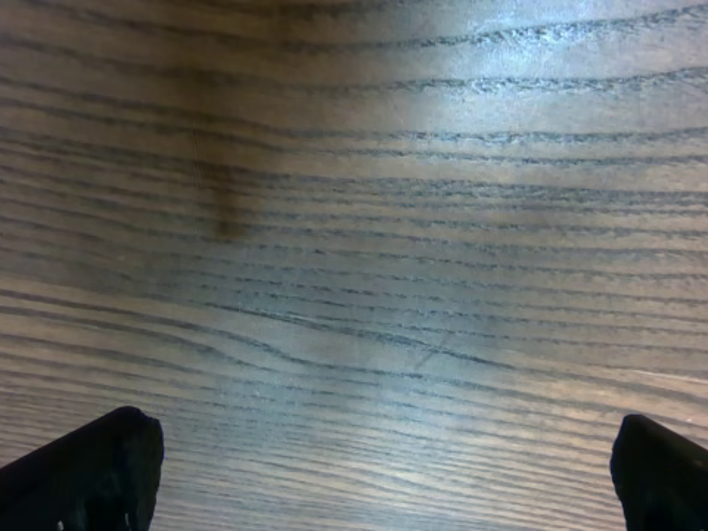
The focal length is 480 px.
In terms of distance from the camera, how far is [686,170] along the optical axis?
0.368 feet

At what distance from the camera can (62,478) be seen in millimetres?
73

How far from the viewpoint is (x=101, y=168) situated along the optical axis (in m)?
0.119

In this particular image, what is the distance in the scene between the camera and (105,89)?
111 millimetres

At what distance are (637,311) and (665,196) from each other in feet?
0.110

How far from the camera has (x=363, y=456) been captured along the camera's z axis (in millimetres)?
157

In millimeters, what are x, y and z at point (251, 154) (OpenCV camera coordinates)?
(-24, -27, 116)

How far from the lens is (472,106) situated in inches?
4.28

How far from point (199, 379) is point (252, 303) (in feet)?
0.106

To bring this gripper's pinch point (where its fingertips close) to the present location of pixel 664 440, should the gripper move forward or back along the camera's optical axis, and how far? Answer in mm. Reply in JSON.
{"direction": "back", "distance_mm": 18}

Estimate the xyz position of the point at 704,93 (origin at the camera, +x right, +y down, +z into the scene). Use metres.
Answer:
(0.081, -0.040, 0.104)

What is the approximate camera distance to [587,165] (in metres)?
0.113

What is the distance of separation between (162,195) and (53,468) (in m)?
0.069

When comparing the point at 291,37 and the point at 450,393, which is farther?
the point at 450,393

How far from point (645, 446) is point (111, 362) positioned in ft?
0.453

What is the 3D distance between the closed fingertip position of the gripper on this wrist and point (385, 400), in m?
0.052

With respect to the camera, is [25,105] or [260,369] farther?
[260,369]

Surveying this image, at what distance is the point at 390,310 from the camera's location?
13.3cm

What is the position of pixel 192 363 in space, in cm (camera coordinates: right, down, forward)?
(-4.7, 2.9, 14.3)

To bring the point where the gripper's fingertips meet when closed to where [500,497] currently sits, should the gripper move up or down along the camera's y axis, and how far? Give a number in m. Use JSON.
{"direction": "down", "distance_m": 0.047}

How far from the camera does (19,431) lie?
0.157 metres

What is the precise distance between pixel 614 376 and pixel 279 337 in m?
0.100

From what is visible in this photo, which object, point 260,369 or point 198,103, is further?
point 260,369

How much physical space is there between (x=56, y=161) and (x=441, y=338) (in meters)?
0.108

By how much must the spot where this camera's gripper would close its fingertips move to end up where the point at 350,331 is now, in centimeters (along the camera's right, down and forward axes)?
(-0.6, -1.5, 4.1)
